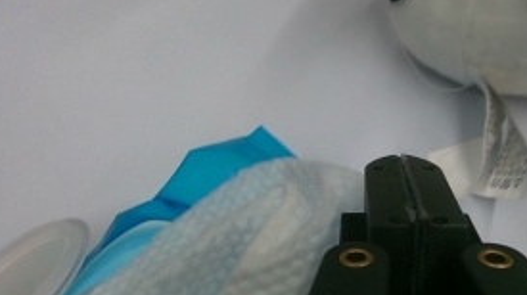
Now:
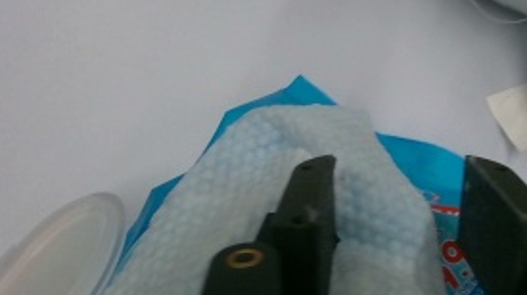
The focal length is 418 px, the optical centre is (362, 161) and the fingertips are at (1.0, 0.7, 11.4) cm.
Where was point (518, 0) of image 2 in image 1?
[454, 73]
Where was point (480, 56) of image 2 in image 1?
[423, 118]
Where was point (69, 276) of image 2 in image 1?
[28, 291]
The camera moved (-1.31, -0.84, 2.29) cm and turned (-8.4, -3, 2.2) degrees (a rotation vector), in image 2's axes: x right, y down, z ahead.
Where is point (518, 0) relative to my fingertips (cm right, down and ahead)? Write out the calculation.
Same point in image 1: (454, 73)
Lens distortion: small
Corrected for the turn = (454, 73) rotated by (8.4, 3, -2.2) degrees = (477, 1)
Disparity in x = 477 − 518 = -41 px
Pixels from centre = 477 − 362 = 115 px
Depth = (focal length × move right − pixels from centre × move ahead) ÷ disparity = (418 × (-1.31) − 115 × 2.29) ÷ (-41) = (-547.58 − 263.35) ÷ (-41) = -810.93 ÷ (-41) = 19.8 cm
Right of the camera = (x − centre x) × depth ÷ focal length = (518 − 362) × 19.8 ÷ 418 = 7.4 cm
Down from the camera = (y − centre y) × depth ÷ focal length = (0 − 161) × 19.8 ÷ 418 = -7.6 cm
Offset = (right, down, depth) − fingertips = (7.4, -7.6, 19.8) − (1.0, 0.7, 11.4) = (6.4, -8.3, 8.4) cm
Would the fingertips close on that exact spot? no
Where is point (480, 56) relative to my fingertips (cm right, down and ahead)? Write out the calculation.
Same point in image 1: (423, 118)
Lens distortion: small
Corrected for the turn = (423, 118) rotated by (8.4, 3, -2.2) degrees = (445, 51)
Disparity in x = 445 − 480 = -35 px
Pixels from centre = 445 − 362 = 83 px
Depth = (focal length × move right − pixels from centre × move ahead) ÷ disparity = (418 × (-1.31) − 83 × 2.29) ÷ (-35) = (-547.58 − 190.07) ÷ (-35) = -737.65 ÷ (-35) = 21.1 cm
Right of the camera = (x − centre x) × depth ÷ focal length = (480 − 362) × 21.1 ÷ 418 = 6.0 cm
Down from the camera = (y − centre y) × depth ÷ focal length = (56 − 161) × 21.1 ÷ 418 = -5.3 cm
Offset = (right, down, depth) − fingertips = (6.0, -5.3, 21.1) − (1.0, 0.7, 11.4) = (5.0, -6.0, 9.7) cm
Would the fingertips close on that exact spot? no
